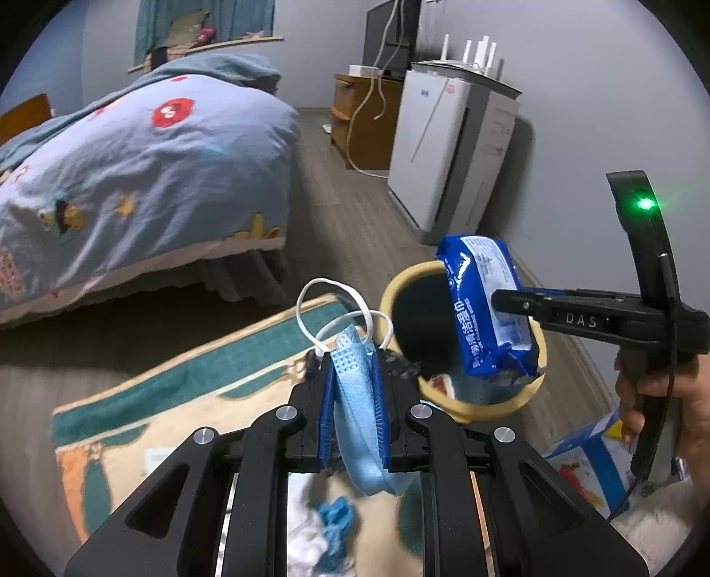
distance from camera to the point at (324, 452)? 6.6 centimetres
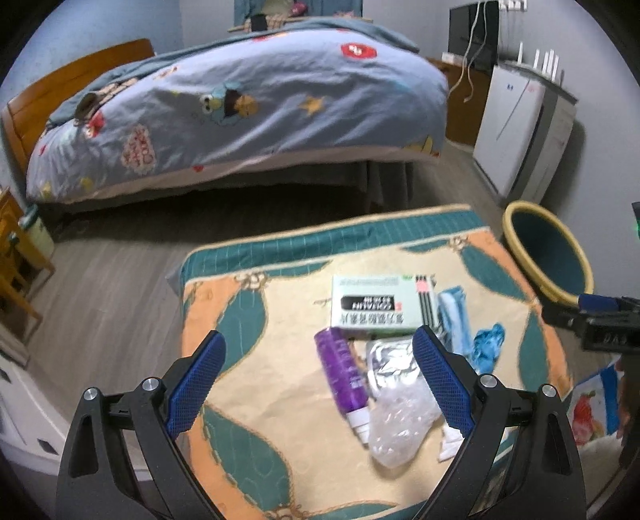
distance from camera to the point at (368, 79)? 37.1 centimetres
